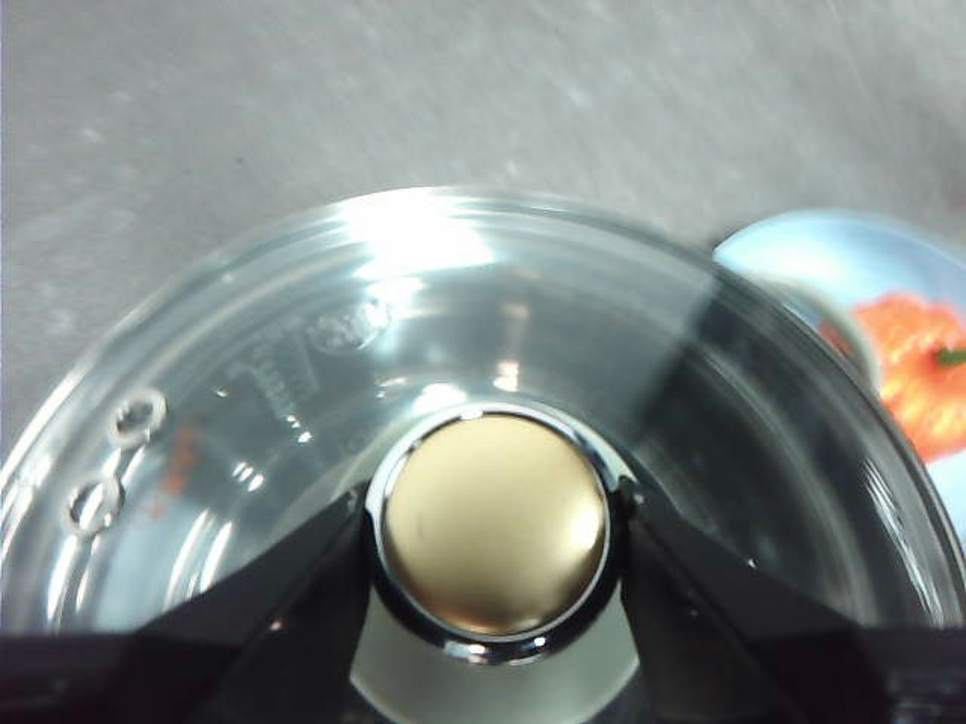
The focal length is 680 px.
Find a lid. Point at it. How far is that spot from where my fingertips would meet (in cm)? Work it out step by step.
Where the fingertips would meet: at (500, 527), depth ≈ 12.3 cm
Lid: at (260, 391), depth ≈ 21.5 cm
Forward = object depth - fingertip depth = 21.5 - 12.3 = 9.2 cm
Right of the fingertips ≈ -7.4 cm
Down from the fingertips ≈ -2.1 cm
Distance = √(forward² + right² + down²) = √(9.2² + (-7.4)² + (-2.1)²) = 12.0 cm
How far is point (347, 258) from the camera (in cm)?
21.5
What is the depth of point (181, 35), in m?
0.441
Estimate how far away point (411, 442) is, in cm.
11.4
